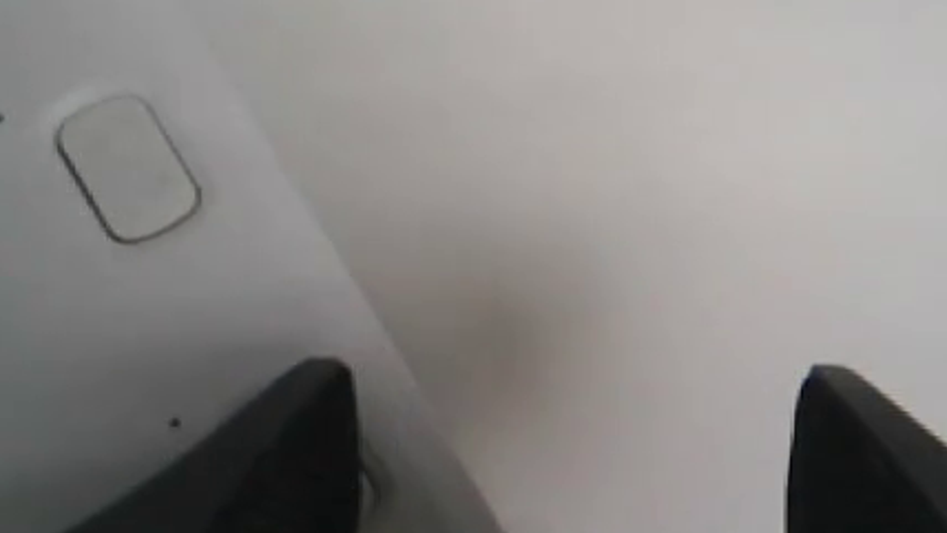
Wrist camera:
From the switch at pixel (x=131, y=169), how far is the strip at pixel (x=56, y=377) in centimeters?
=> 2.4cm.
In this picture, how far from the camera is the strip at pixel (x=56, y=377) in centimeters?
=> 11.7cm.
wondering how long the switch at pixel (x=131, y=169) is
Measure in centimeters.
=> 1.6cm.
Say the depth of the switch at pixel (x=131, y=169). Measure in centimeters.
=> 12.4cm.
